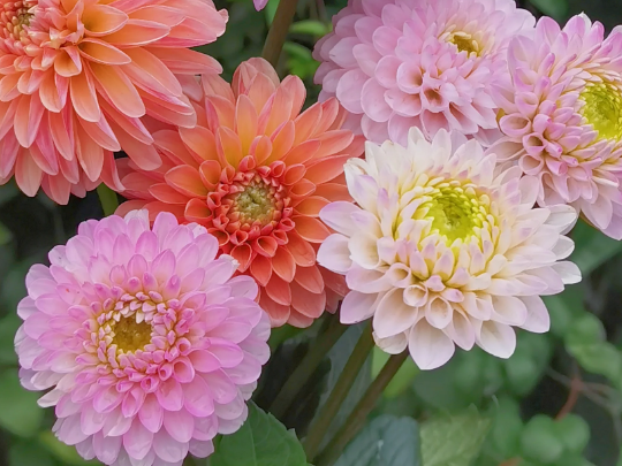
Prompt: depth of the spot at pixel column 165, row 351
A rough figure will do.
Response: 41 centimetres

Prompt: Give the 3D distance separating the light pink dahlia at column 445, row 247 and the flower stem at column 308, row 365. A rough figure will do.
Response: 14 centimetres

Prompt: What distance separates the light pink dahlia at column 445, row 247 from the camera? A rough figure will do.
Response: 41 centimetres

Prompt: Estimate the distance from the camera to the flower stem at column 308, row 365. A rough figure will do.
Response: 51 centimetres

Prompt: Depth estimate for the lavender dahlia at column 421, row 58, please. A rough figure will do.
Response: 46 centimetres

